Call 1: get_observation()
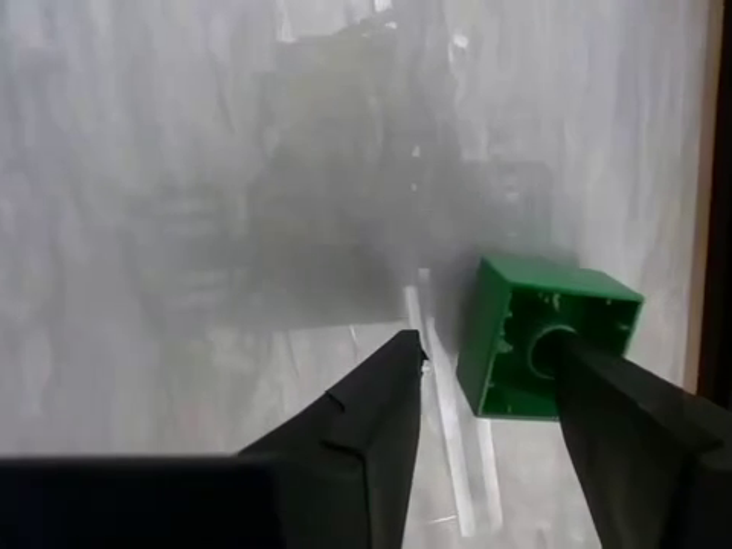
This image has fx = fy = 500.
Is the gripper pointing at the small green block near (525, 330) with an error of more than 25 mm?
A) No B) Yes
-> A
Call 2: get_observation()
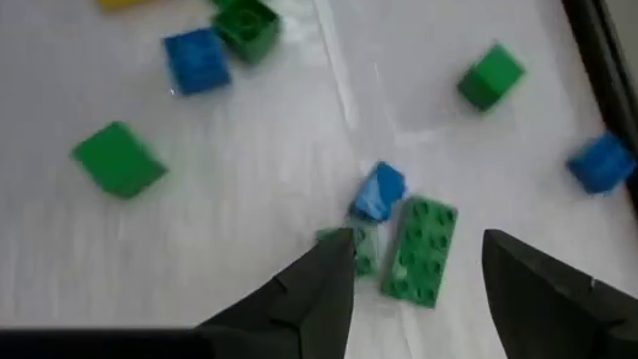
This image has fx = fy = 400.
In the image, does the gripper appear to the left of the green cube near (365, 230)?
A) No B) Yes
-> A
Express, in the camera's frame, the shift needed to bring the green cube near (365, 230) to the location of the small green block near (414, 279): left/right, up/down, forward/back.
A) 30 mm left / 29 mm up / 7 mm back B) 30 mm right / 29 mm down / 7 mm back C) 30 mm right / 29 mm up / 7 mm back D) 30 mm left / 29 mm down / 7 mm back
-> B
